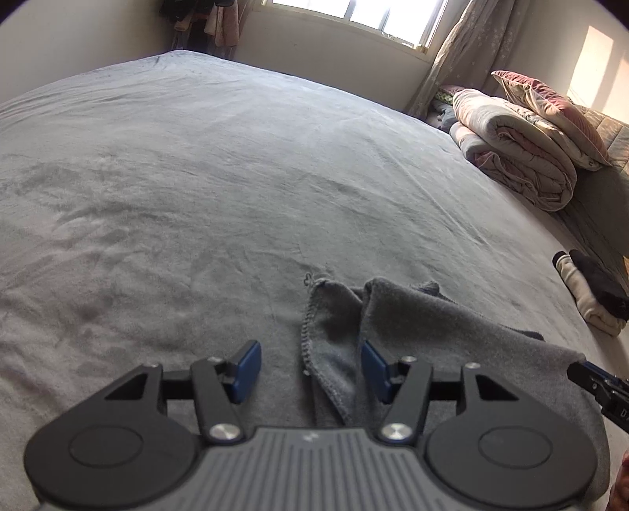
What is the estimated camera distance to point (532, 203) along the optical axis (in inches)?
33.06

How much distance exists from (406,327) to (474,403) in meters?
0.12

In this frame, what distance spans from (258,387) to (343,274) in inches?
4.72

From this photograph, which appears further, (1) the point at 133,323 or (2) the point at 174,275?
(2) the point at 174,275

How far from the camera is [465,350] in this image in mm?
189

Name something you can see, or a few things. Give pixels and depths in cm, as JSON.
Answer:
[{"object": "dark grey garment", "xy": [425, 326], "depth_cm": 19.1}, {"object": "grey bed", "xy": [220, 165], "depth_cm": 31.5}]

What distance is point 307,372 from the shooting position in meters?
0.16

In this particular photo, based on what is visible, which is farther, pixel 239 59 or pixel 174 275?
pixel 239 59

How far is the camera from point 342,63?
5.996 feet

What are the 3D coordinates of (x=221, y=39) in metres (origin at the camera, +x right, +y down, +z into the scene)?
(-0.646, -1.765, 1.577)

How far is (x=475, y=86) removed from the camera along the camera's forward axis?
1.68 meters

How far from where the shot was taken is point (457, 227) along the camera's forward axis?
15.68 inches

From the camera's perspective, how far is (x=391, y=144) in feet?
2.06

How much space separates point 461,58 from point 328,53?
40.44 inches

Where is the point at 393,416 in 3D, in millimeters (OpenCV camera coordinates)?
(22, 35, 68)

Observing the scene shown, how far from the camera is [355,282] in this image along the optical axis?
0.24 metres

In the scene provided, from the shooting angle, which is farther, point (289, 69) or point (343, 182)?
point (289, 69)

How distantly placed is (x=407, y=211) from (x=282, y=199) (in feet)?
0.57
